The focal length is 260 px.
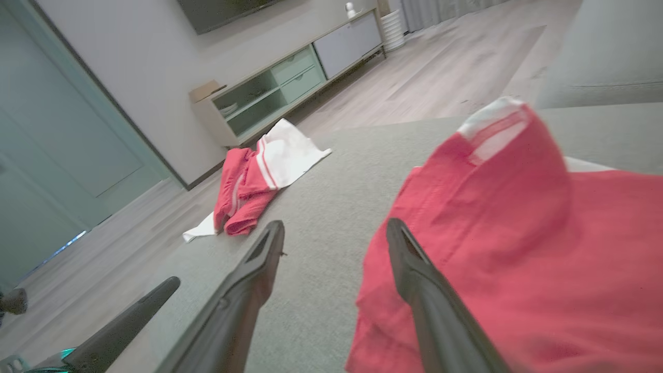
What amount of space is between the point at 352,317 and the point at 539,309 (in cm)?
11.4

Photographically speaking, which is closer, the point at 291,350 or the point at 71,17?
the point at 291,350

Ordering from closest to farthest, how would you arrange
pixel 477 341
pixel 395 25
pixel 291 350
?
pixel 477 341
pixel 291 350
pixel 395 25

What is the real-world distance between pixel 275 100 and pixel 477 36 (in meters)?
1.707

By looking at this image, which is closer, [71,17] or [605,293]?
[605,293]

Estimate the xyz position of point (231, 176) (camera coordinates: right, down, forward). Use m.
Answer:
(-0.155, -0.048, 0.396)

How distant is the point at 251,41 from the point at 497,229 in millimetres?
2496

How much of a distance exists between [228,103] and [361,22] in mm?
1525

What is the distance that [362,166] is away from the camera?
34.4 cm

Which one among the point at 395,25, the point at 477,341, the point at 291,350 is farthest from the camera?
the point at 395,25

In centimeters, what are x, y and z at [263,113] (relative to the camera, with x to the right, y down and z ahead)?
(-54.9, -75.7, 204.4)

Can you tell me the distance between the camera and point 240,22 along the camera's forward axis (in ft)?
6.529

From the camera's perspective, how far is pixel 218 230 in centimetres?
38.9

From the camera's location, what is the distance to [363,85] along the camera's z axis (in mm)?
2231

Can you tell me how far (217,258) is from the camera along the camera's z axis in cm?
34.2

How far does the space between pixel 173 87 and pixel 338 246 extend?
2.135m

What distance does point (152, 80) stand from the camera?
1720 mm

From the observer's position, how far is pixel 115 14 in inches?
59.74

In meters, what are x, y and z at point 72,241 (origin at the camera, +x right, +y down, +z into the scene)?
(-2.361, 0.310, 2.231)

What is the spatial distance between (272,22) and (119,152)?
180.0 cm

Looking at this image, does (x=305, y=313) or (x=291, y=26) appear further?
(x=291, y=26)

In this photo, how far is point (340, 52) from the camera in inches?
90.18

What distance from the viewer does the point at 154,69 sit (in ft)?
5.612
